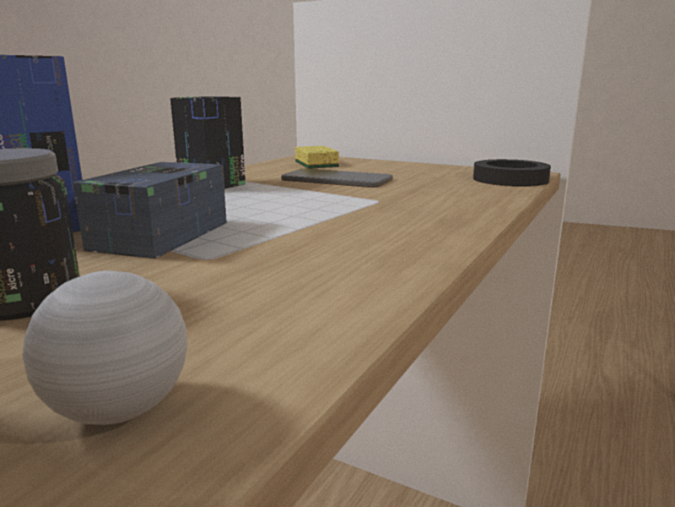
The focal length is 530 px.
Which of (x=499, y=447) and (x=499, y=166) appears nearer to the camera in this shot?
(x=499, y=166)

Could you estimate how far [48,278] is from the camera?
1.128 ft

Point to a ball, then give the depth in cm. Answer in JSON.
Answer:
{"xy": [105, 347], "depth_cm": 20.6}

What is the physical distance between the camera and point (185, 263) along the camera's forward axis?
448 mm

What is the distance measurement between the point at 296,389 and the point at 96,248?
293mm

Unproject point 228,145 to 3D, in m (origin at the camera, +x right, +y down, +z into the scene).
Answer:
(-0.152, -0.150, 0.741)

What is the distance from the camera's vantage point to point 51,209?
1.114 feet

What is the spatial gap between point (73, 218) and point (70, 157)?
2.38 inches

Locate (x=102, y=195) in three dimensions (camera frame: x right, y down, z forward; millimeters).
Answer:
(-200, -49, 453)

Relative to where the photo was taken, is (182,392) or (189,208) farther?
(189,208)

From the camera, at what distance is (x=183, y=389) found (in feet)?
0.868

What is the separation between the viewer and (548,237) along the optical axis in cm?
92.1

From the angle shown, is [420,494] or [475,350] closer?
[475,350]

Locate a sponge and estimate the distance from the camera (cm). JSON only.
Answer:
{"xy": [316, 156], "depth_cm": 92.2}

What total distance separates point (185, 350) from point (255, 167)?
0.730 meters

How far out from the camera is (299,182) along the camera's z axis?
79.7 cm

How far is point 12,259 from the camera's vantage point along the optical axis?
0.327 metres

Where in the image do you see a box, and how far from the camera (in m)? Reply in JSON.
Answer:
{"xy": [150, 208], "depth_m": 0.444}

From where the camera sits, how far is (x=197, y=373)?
0.916 feet

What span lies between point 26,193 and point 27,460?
0.174m
